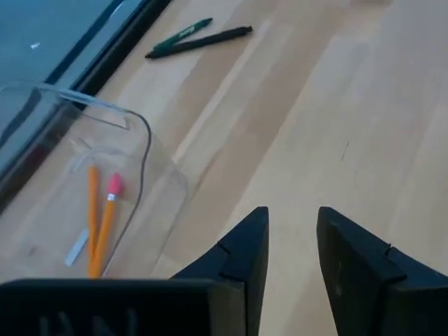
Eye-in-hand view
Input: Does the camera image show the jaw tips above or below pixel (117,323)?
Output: above
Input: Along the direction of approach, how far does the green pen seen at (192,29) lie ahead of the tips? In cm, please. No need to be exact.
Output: 35 centimetres
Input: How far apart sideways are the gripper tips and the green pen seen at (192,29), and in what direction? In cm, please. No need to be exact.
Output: left 11 centimetres
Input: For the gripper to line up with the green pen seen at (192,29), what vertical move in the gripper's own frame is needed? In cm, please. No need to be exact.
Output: up 10 centimetres
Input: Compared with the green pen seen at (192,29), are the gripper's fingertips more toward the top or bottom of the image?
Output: bottom
